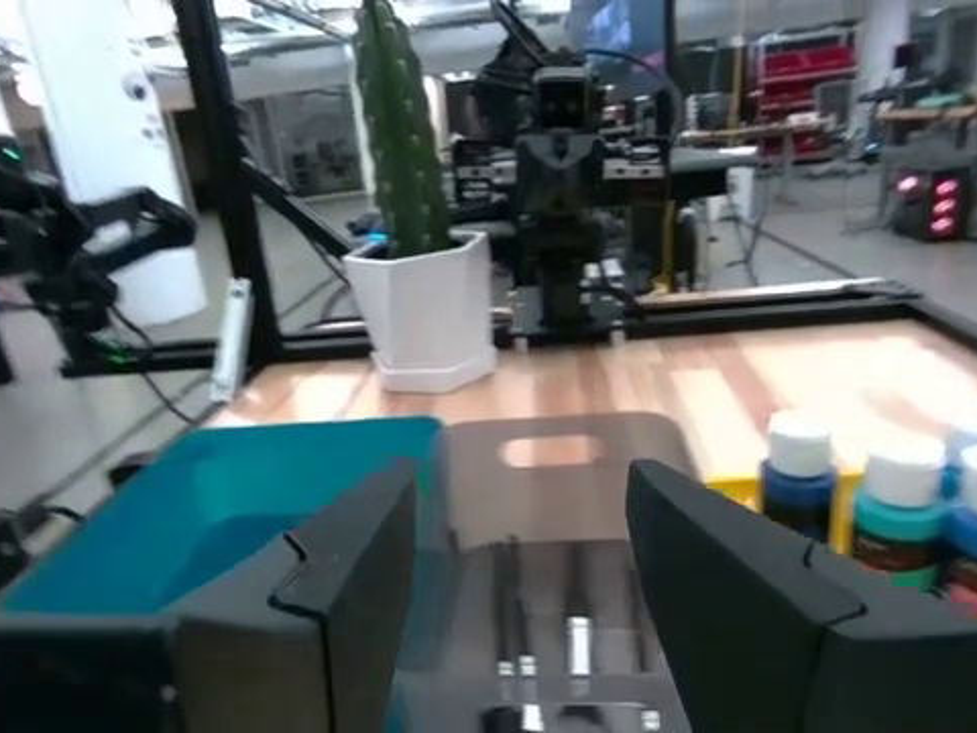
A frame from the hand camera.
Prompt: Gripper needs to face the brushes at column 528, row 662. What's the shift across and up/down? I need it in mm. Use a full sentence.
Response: To aim the arm at the brushes at column 528, row 662, jog it 20 millimetres right and 183 millimetres down.

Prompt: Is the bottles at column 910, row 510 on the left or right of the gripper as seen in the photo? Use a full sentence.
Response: Relative to the end effector, the bottles at column 910, row 510 falls on the right.

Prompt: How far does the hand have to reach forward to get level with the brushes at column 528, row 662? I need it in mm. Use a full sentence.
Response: Looking down the gripper's axis, the fingertips are behind the brushes at column 528, row 662 by 148 millimetres.

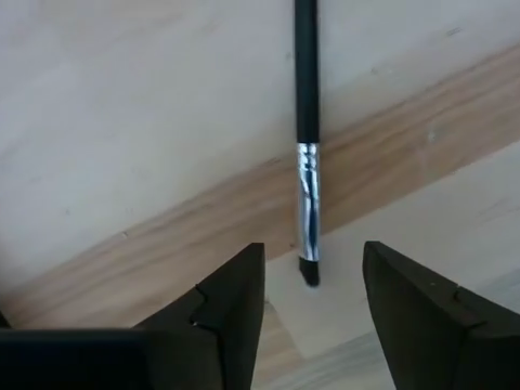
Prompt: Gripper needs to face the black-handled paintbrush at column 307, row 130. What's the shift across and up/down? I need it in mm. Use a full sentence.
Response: To aim the arm at the black-handled paintbrush at column 307, row 130, jog it 4 millimetres left and 37 millimetres up.

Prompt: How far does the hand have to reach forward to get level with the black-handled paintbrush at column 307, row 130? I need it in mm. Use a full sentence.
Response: Looking down the gripper's axis, the fingertips are behind the black-handled paintbrush at column 307, row 130 by 18 millimetres.

